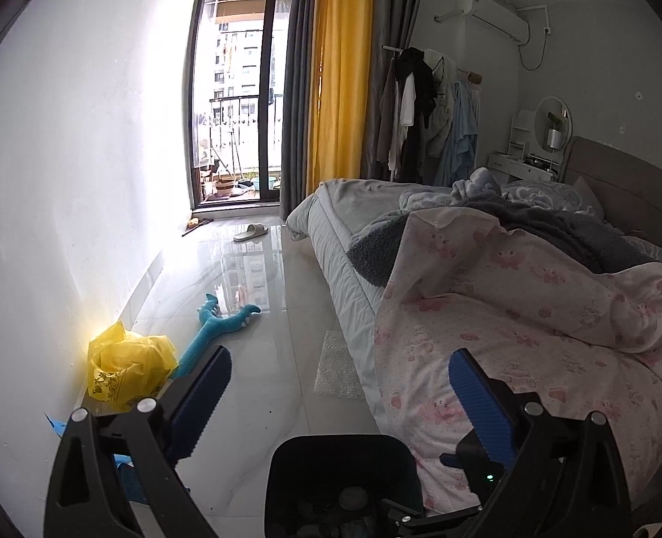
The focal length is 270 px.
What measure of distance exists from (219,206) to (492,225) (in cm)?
211.5

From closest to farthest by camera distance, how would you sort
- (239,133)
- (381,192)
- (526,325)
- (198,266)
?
(526,325) → (381,192) → (198,266) → (239,133)

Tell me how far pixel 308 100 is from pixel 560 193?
1725 mm

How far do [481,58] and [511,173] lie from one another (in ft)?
3.76

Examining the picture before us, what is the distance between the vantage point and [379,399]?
47.0 centimetres

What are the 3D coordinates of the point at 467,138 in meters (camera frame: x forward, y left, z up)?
(1.725, -1.026, 0.996)

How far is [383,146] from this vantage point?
170.6 cm

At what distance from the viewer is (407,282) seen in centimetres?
41.6

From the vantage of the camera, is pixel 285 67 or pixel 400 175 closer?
pixel 285 67

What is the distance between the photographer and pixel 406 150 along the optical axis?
1.71 metres

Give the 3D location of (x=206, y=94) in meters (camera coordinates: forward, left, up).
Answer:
(1.840, 1.086, 1.514)

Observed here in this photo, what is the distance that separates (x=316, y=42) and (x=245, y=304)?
5.518 ft

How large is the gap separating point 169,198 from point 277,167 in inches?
36.70

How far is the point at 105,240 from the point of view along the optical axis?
766 mm

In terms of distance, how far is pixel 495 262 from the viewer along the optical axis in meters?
0.43

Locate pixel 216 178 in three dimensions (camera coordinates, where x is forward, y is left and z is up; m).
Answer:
(2.739, 1.279, 1.008)

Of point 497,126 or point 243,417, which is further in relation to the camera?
point 497,126

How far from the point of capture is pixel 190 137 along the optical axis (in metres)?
1.74

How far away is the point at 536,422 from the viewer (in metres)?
0.06

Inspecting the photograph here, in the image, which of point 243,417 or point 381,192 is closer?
point 243,417

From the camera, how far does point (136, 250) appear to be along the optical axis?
103.8 cm

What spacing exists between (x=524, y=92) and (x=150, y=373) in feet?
11.19

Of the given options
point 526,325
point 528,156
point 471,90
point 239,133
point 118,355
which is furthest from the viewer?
point 239,133
